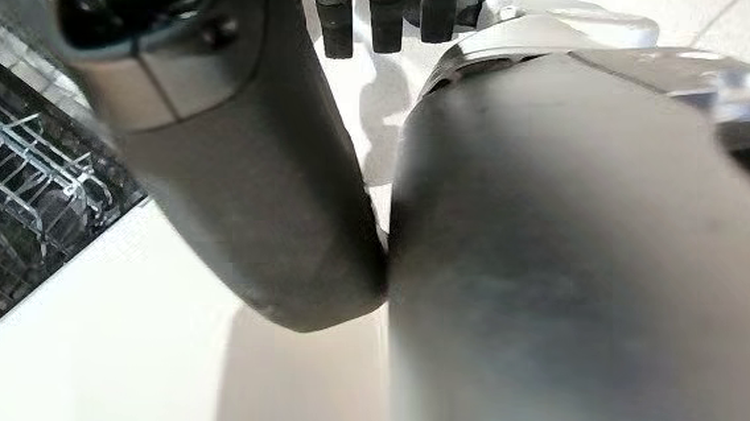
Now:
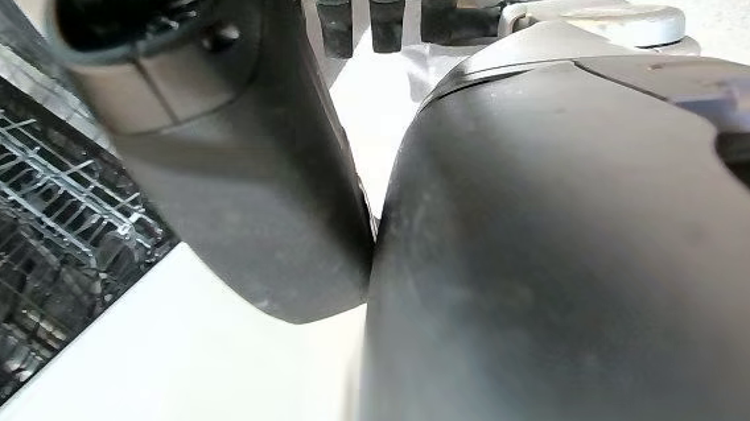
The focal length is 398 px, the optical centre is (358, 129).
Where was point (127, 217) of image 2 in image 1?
[75, 177]
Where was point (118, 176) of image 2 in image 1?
[63, 132]
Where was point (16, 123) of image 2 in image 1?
out of view
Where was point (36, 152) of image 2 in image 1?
out of view
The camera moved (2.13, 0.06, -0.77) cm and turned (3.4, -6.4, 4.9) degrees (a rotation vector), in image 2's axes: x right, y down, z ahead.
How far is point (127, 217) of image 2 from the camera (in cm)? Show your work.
In image 1: (75, 177)
Lens distortion: small
Without the rotation = (75, 177) rotated by (-3.4, 6.4, -4.9) degrees = (140, 218)
Shift in x = 140 - 127 = 13 px
Pixels from centre = 140 - 358 = -218 px
Depth = (focal length * move right - pixels from centre * move ahead) / shift = (398 * 2.13 - (-218) * (-0.77)) / 13 = (847.74 - 167.86) / 13 = 679.88 / 13 = 52.3 cm
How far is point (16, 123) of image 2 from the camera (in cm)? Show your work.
In image 1: out of view, so can't triangulate
Depth by eye: about 52.9 cm
